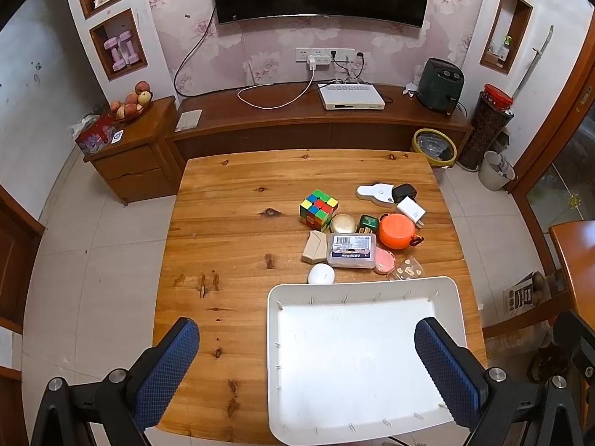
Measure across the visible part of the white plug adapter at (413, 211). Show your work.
Actual size ≈ 5.5 cm
Endpoints: (400, 201), (421, 217)
Size in pixels = √((421 − 400)² + (217 − 201)²) = 26 px
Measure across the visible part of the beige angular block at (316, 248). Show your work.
Actual size ≈ 6.3 cm
Endpoints: (311, 264), (322, 232)
Size in pixels = √((322 − 311)² + (264 − 232)²) = 34 px
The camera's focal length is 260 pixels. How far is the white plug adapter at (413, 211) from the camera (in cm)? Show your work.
Depth = focal length × actual size / size in pixels = 260 × 5.5 / 26 = 55.0 cm
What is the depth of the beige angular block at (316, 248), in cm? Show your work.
Depth = focal length × actual size / size in pixels = 260 × 6.3 / 34 = 48.2 cm
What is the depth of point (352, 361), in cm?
40.0
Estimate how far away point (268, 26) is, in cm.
96.5
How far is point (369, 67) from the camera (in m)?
1.229
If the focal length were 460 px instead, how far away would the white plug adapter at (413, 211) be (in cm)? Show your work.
Depth = focal length × actual size / size in pixels = 460 × 5.5 / 26 = 97.3 cm
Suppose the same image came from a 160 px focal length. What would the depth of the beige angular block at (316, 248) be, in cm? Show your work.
Depth = focal length × actual size / size in pixels = 160 × 6.3 / 34 = 29.6 cm
